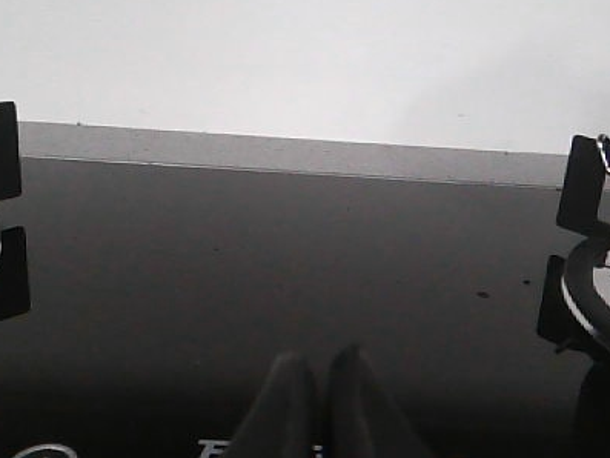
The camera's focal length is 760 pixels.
<question>Say the depth of the surface at (317, 374).</question>
<answer>About 11.1 cm.</answer>
<question>camera-to-surface at (0, 43) minus camera-to-surface at (590, 338)?</question>
<answer>About 23.2 cm.</answer>
<question>Guess how far the surface at (71, 80) is from the lens.</question>
<answer>About 56.2 cm.</answer>
<question>Can you tell how far the surface at (349, 108) is from the camera?</question>
<answer>About 56.7 cm.</answer>
<question>Find the distance between the surface at (406, 39) and the camera.</question>
<answer>About 54.4 cm.</answer>
<question>Along the viewing direction, how far away is the surface at (541, 112)?</question>
<answer>About 56.3 cm.</answer>
